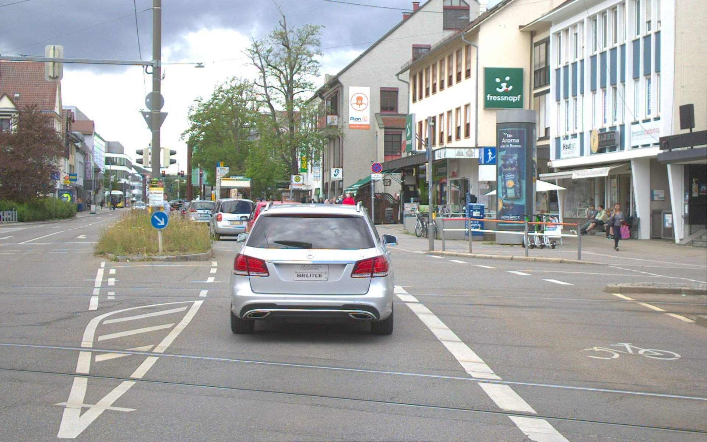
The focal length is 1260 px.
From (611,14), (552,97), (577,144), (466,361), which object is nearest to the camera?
(466,361)

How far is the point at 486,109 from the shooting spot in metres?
62.4

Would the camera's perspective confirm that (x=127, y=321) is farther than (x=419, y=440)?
Yes

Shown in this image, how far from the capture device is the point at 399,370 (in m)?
11.9

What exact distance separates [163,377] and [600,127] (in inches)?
1745

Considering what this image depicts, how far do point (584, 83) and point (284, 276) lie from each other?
4475 cm

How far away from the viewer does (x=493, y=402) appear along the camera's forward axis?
9.96m

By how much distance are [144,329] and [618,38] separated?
129ft

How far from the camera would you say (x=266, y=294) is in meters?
13.0

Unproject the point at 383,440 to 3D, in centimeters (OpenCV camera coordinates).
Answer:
(22, 148, 839)

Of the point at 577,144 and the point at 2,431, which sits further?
the point at 577,144

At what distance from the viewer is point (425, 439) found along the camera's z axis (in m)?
8.37

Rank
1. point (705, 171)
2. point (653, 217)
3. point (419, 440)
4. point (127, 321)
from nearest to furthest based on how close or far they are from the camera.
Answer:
point (419, 440)
point (127, 321)
point (705, 171)
point (653, 217)

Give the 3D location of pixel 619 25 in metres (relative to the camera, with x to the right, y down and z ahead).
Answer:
(10.88, -7.69, 51.17)

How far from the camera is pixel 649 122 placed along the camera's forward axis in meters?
47.8

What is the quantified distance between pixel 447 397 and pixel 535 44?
175 ft

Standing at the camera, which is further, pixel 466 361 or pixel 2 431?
pixel 466 361

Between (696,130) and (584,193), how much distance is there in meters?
13.7

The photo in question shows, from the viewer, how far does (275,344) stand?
13701mm

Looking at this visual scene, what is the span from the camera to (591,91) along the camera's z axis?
180 ft

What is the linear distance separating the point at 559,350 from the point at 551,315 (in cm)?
352

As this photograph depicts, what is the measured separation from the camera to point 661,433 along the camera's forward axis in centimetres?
877

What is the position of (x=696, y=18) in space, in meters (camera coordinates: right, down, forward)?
(12.36, -7.04, 45.17)
